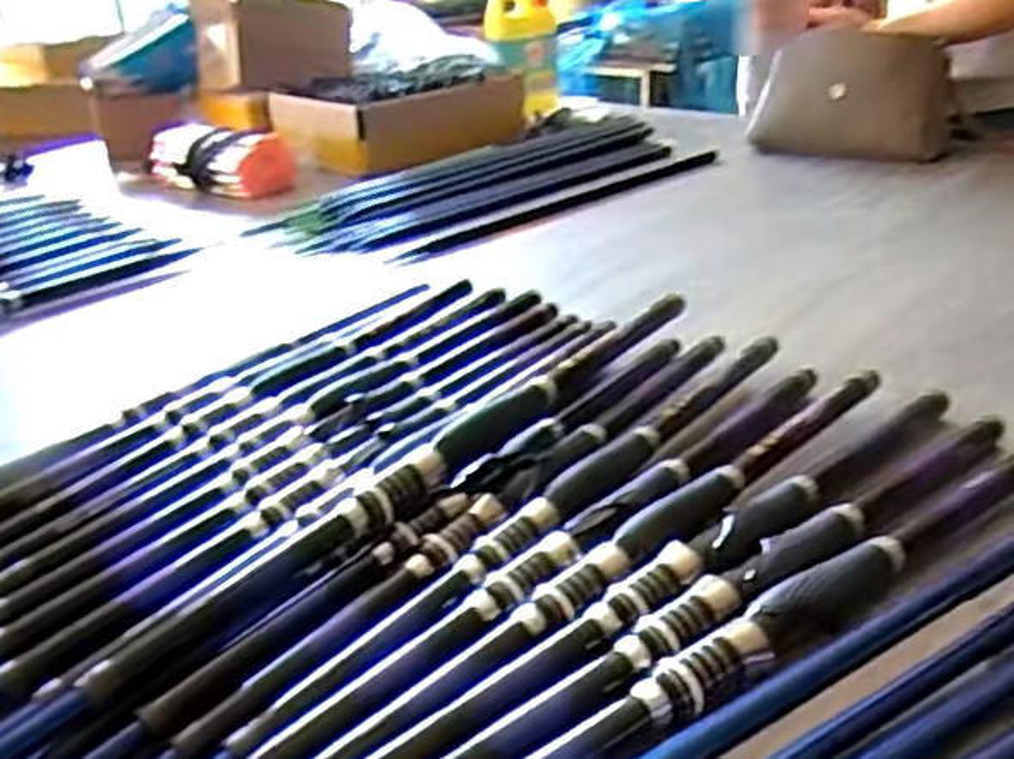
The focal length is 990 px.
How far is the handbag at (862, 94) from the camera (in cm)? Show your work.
Edges: (757, 98), (952, 110)
True size ~ 28.4 cm
Size in pixels = sqrt((952 - 757)**2 + (110 - 98)**2) = 195 px
Distance = focal length * true size / size in pixels = 990 * 28.4 / 195 = 144.2 cm
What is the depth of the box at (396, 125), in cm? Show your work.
Edges: (277, 133), (525, 116)
True size ~ 42.0 cm
Size in pixels = sqrt((525 - 277)**2 + (133 - 116)**2) = 249 px
Distance = focal length * true size / size in pixels = 990 * 42.0 / 249 = 167.0 cm
